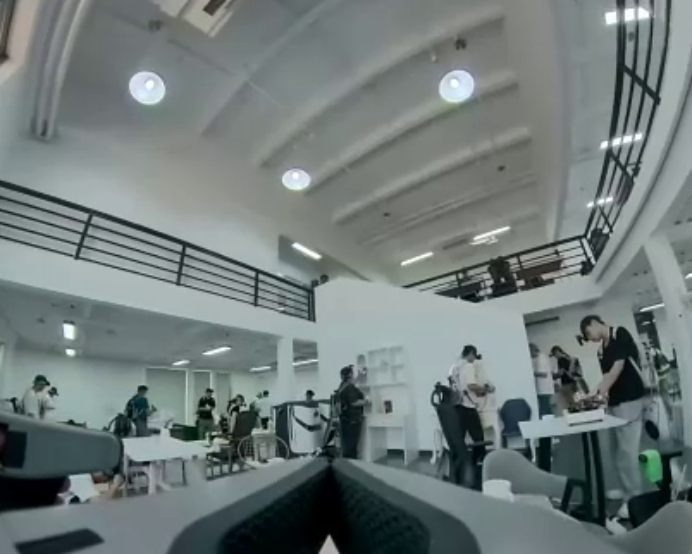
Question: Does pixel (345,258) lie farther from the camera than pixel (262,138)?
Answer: Yes

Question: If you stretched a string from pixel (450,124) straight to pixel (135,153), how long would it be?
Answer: Approximately 5.98m

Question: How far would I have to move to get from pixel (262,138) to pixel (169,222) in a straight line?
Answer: Approximately 2.62m

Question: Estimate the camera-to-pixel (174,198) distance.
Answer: Approximately 3.97m

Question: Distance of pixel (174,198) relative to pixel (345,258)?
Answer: Approximately 4.66m

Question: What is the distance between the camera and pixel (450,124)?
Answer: Approximately 5.15m

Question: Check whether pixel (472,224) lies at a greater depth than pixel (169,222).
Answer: Yes

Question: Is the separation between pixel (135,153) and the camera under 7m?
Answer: Yes

